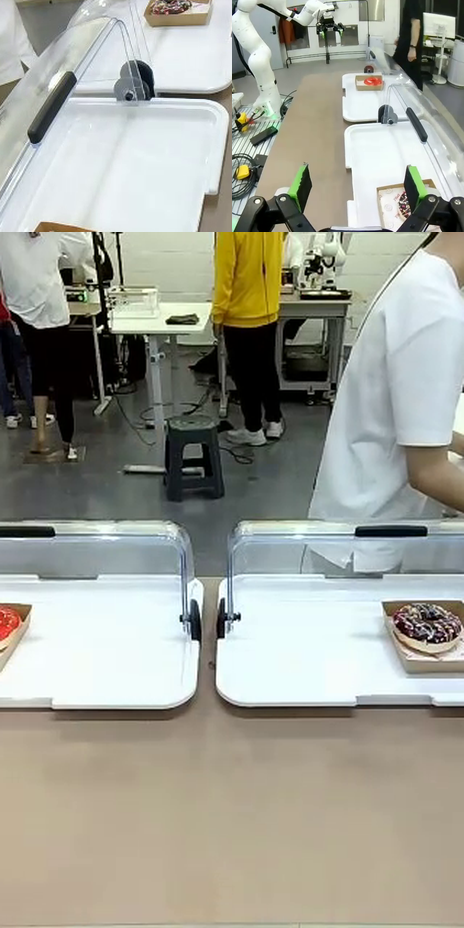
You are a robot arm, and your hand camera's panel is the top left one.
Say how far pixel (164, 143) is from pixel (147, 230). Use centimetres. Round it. 15 centimetres.
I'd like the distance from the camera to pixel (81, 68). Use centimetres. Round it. 43 centimetres.
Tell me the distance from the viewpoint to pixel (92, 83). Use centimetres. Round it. 72 centimetres.
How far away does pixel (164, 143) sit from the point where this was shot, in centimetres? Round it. 58 centimetres.
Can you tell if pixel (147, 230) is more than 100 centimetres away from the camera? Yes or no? No.
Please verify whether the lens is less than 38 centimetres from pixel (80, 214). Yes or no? No.
